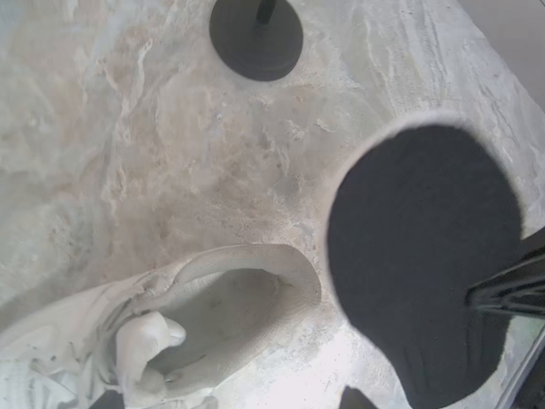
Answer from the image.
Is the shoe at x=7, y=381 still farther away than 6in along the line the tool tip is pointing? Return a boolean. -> false
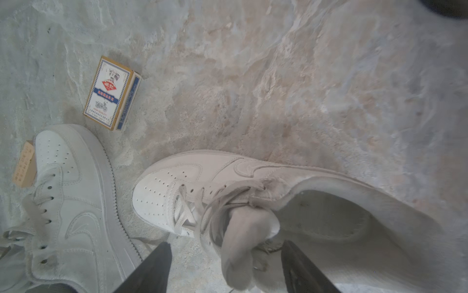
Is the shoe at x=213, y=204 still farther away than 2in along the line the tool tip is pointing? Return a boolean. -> false
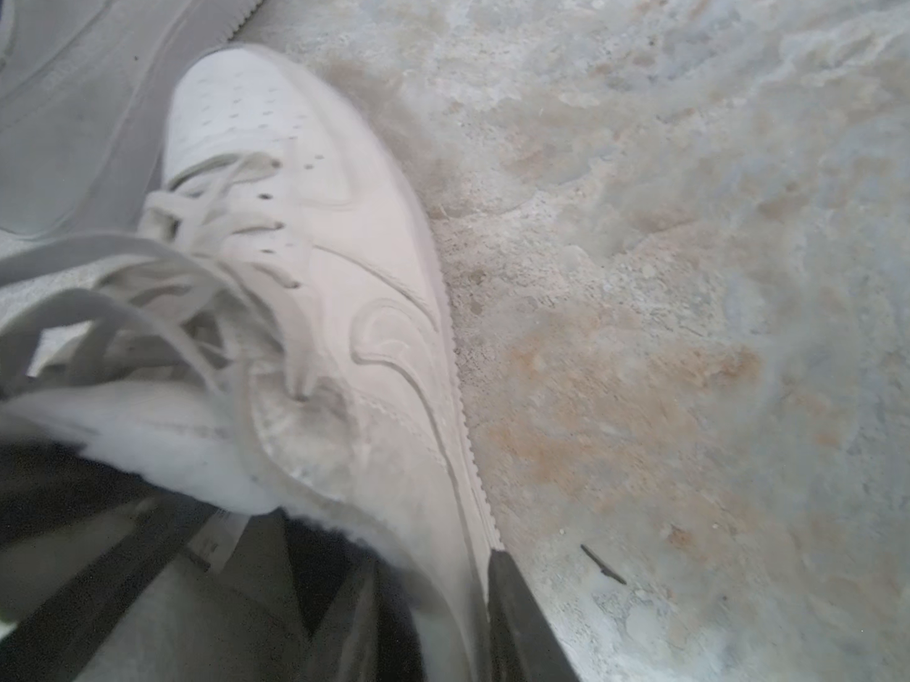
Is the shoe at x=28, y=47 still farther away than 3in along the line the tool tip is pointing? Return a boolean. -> true
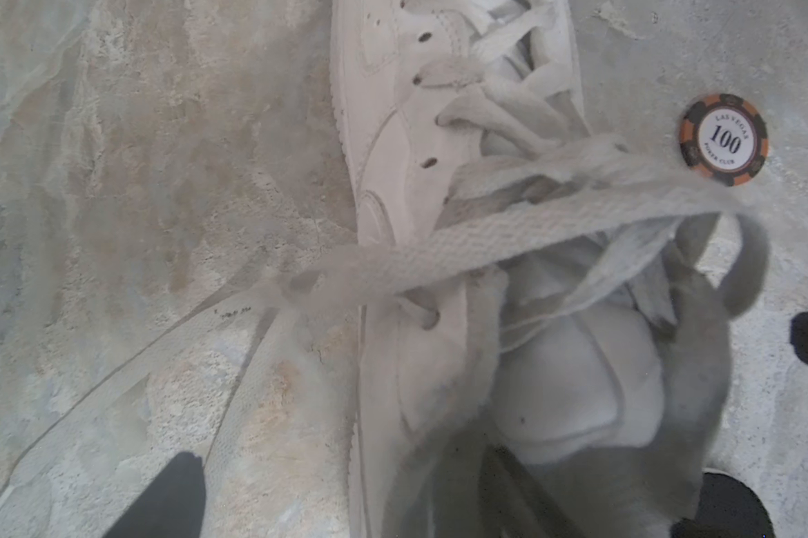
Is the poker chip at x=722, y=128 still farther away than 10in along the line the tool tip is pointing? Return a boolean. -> false
